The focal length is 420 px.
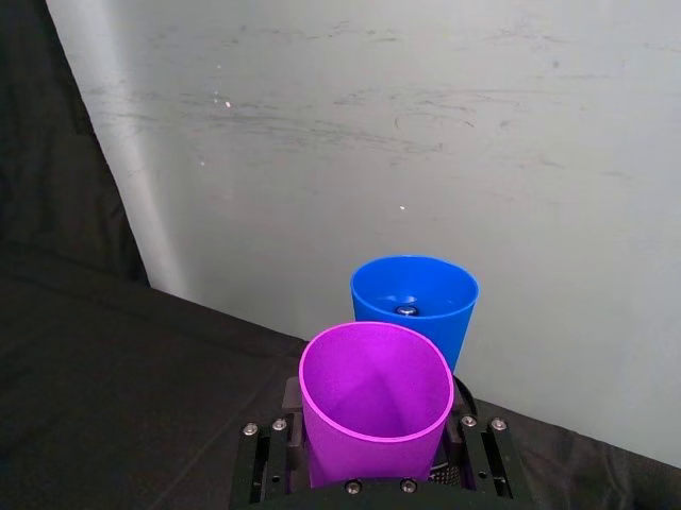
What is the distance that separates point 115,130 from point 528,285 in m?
0.834

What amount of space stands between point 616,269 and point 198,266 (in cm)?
79.3

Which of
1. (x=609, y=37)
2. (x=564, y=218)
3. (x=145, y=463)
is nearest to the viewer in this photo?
(x=145, y=463)

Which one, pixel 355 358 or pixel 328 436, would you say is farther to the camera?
pixel 355 358

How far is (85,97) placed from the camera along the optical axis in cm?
83.9

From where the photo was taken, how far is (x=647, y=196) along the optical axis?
0.480m

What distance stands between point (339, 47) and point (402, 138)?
152 millimetres

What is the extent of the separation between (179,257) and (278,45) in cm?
54.8

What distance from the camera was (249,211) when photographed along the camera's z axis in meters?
0.794

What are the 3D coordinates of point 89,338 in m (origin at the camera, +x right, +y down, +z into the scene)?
(-0.274, 0.091, 0.457)

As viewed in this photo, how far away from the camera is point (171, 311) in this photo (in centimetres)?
49.3

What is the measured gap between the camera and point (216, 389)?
386 mm

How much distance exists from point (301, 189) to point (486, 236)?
12.21 inches

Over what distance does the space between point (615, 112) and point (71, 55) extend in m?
0.884

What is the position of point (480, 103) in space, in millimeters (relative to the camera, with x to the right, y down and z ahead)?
(177, -191, 523)

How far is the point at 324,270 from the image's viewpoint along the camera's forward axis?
0.775 metres

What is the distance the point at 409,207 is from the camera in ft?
2.079

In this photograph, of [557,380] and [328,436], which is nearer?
[328,436]

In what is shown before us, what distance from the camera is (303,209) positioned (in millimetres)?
730

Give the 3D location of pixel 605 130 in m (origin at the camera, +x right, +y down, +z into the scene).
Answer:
(0.303, -0.143, 0.472)

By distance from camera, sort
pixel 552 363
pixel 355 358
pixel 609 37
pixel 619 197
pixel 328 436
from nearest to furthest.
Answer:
pixel 328 436 < pixel 355 358 < pixel 609 37 < pixel 619 197 < pixel 552 363

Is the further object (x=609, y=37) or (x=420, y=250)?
(x=420, y=250)

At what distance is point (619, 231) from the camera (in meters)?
0.510
